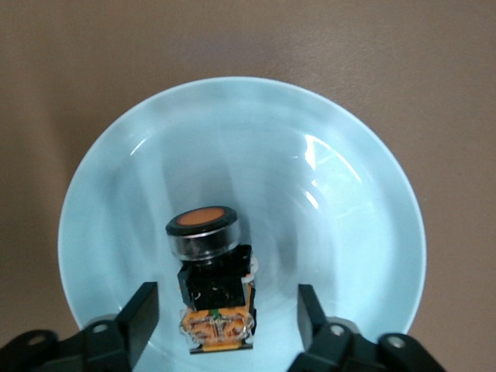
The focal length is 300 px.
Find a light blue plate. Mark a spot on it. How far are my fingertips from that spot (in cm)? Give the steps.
Where the fingertips would meet: at (230, 296), depth ~ 16.4 cm
Light blue plate: at (322, 198), depth ~ 15.6 cm
Forward = object depth - fingertip depth = 15.6 - 16.4 = -0.8 cm
Right of the fingertips ~ 4.9 cm
Down from the fingertips ~ -5.4 cm
Distance = sqrt(forward**2 + right**2 + down**2) = sqrt((-0.8)**2 + 4.9**2 + (-5.4)**2) = 7.3 cm
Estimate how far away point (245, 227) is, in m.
0.162
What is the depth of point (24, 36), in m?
0.152
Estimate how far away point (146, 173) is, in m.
0.157
